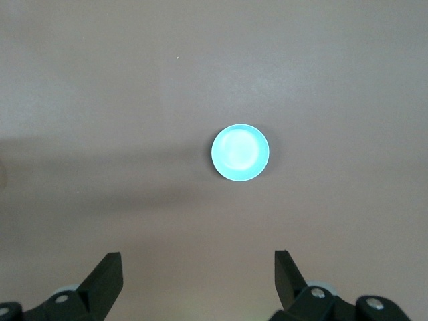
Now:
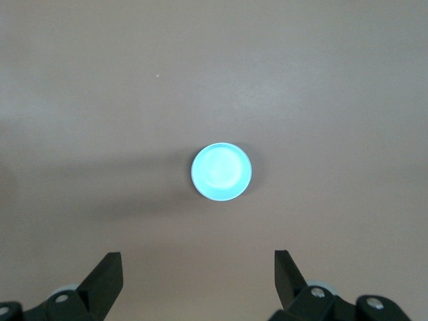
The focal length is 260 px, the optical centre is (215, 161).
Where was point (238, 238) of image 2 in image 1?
[254, 218]
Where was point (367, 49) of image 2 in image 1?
[385, 31]
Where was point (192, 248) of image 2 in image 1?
[209, 228]
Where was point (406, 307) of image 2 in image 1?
[414, 285]
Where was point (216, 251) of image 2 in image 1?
[232, 230]
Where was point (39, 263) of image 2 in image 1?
[60, 242]
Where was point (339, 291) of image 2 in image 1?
[350, 269]
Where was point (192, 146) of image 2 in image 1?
[211, 128]
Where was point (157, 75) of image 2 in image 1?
[177, 57]
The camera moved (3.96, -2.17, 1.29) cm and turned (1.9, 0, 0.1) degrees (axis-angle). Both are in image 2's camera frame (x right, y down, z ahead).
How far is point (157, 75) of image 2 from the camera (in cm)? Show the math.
In image 1: (177, 57)
Lens distortion: small
With the camera's turn undone = (177, 57) rotated by (-1.9, 0, -0.1) degrees = (177, 67)
Shift in x = 177 − 157 = 20 px
Pixels from centre = 177 − 215 = -38 px
Depth = (focal length × move right − pixels from centre × move ahead) ÷ shift = (260 × 3.96 − (-38) × 1.29) ÷ 20 = (1029.6 − (-49.02)) ÷ 20 = 1078.62 ÷ 20 = 53.9 cm
